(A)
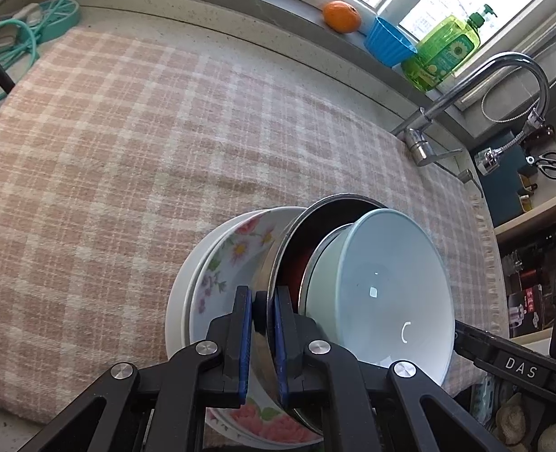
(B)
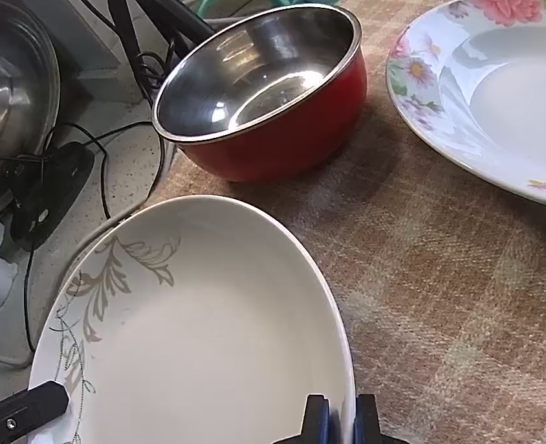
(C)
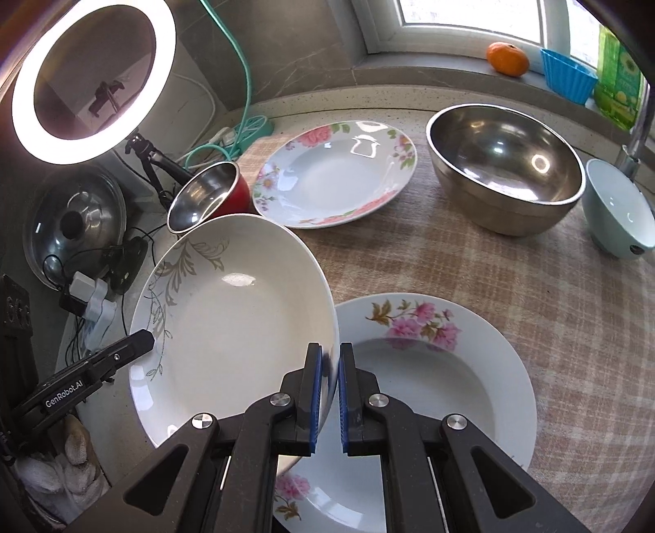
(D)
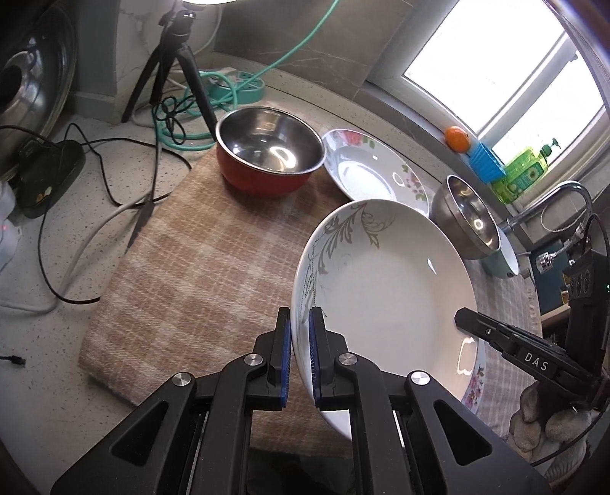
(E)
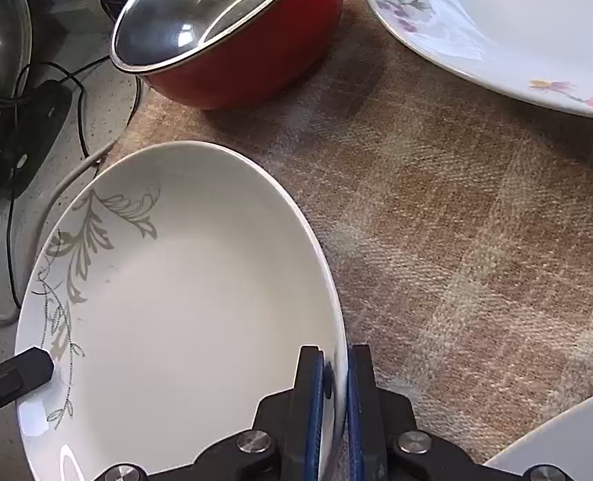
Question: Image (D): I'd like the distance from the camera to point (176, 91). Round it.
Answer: Roughly 33 centimetres.

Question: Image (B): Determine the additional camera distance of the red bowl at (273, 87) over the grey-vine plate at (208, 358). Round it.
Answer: The red bowl at (273, 87) is farther by 7 centimetres.

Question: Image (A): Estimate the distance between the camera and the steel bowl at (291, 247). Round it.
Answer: I'd say 14 centimetres.

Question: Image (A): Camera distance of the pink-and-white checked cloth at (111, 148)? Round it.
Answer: I'd estimate 21 centimetres.

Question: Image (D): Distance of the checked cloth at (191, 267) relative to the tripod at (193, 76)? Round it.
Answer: The distance is about 23 centimetres.

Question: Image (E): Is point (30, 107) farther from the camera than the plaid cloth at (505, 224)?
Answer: Yes

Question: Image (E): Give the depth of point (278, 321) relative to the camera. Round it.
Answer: Maybe 15 centimetres.

